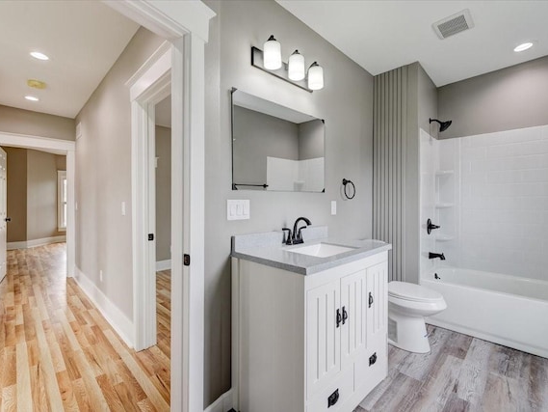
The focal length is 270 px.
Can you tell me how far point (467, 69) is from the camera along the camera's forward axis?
282 centimetres

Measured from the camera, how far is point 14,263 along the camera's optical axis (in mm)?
5221

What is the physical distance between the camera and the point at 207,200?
1.48 m

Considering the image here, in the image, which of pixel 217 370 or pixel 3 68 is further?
pixel 3 68

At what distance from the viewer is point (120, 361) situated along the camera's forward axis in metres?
2.08

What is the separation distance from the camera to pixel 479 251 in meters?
3.03

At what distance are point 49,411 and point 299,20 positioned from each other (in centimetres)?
297

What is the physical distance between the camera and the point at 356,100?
2.69 metres

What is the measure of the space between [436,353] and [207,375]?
181 cm

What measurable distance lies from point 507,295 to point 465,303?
1.07 feet

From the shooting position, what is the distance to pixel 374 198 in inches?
116

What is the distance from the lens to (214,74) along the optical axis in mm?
1514

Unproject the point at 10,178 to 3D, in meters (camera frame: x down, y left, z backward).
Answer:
(-0.65, 6.12, -6.56)

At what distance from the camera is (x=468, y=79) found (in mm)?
3025

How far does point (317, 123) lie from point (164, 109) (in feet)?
8.39

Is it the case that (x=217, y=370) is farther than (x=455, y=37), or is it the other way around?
(x=455, y=37)

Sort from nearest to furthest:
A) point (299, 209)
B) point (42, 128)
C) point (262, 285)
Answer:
point (262, 285), point (299, 209), point (42, 128)

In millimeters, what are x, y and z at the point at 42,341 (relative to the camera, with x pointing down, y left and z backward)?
(1141, 1952, -2380)

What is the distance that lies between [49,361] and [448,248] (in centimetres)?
400

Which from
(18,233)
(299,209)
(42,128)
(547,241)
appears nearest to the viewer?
(299,209)

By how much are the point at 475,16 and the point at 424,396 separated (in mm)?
2684

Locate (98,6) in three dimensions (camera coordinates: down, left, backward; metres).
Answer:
(-1.38, 1.20, -1.93)
